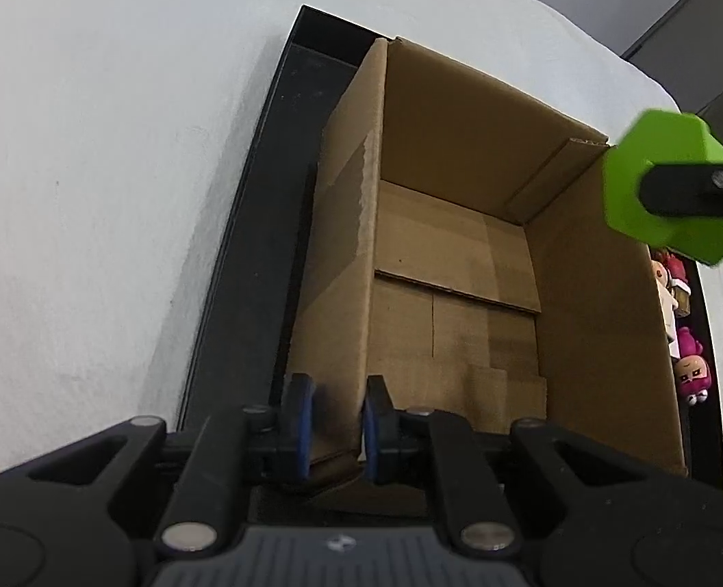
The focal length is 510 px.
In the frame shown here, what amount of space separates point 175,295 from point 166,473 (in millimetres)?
156

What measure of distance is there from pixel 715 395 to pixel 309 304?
1.211 ft

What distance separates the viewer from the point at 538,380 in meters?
0.270

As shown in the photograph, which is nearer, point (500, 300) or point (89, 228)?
point (89, 228)

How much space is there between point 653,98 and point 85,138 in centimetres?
67.7

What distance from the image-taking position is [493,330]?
0.908 feet

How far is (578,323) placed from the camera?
0.260m

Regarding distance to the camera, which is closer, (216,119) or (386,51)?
(386,51)

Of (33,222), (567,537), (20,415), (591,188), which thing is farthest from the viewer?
(591,188)

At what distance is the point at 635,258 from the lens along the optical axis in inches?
9.12

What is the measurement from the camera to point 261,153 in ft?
0.935

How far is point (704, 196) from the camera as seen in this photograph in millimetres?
127

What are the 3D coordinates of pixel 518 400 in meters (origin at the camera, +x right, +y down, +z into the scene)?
(0.083, 0.057, 0.259)

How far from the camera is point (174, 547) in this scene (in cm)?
5.8

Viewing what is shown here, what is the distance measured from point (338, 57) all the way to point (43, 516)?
35.4 centimetres

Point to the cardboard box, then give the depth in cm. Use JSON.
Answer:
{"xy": [604, 330], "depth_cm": 24.1}

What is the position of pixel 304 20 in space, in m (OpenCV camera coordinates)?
(-0.038, -0.189, 0.321)

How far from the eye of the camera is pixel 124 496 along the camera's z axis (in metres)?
0.070
